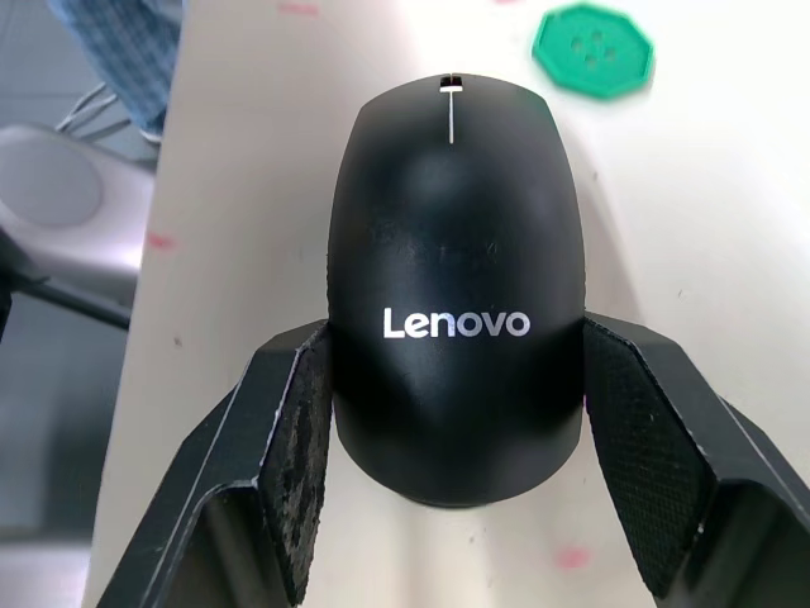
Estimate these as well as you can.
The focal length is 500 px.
> In image terms, which way, right or left, should the gripper shift to go from the green octagonal disc over to the mouse?
left
> Suppose a tracker confused the two and placed the mouse at the green octagonal disc's location. In the image, is its error toward the right or left?
right
> Dragging both straight at the camera, does the green octagonal disc reach it after the mouse?
yes
